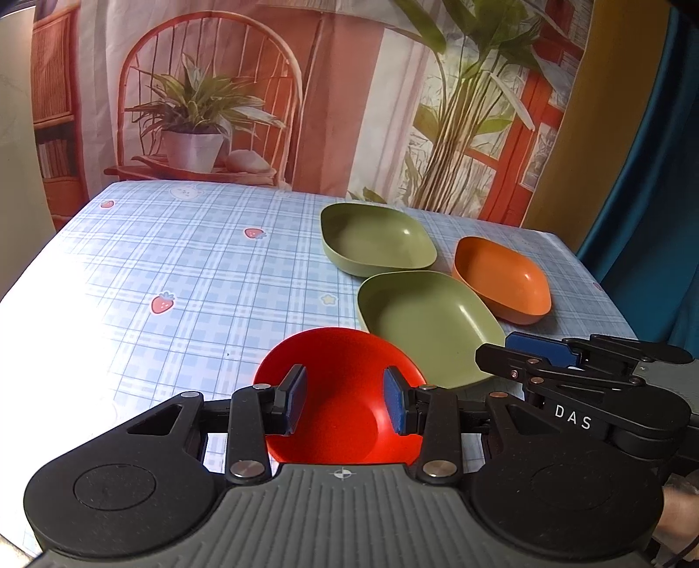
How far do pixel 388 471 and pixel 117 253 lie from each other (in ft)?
1.228

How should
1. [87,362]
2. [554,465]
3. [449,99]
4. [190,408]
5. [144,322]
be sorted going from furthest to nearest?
[449,99] → [144,322] → [87,362] → [190,408] → [554,465]

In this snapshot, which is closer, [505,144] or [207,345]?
[207,345]

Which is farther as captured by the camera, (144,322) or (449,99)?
(449,99)

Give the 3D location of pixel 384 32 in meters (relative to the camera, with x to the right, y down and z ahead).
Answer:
(0.065, -0.403, 0.390)

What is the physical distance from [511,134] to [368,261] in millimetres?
383

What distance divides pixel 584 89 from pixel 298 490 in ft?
2.314

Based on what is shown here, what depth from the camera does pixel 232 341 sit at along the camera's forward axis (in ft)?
0.847

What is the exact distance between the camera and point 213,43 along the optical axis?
393 millimetres

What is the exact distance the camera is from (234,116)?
485 mm

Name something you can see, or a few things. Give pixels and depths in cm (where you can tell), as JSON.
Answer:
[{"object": "red bowl", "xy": [336, 393]}, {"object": "table", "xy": [183, 271], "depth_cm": 30.9}]

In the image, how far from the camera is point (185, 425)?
71 mm

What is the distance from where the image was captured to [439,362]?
10.91 inches

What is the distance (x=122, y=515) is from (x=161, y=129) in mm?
640

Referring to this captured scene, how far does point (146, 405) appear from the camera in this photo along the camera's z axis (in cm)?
19.6

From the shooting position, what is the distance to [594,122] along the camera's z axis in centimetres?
43.2

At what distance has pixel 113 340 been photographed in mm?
229

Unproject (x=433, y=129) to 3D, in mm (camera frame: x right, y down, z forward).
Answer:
(155, -276, 500)
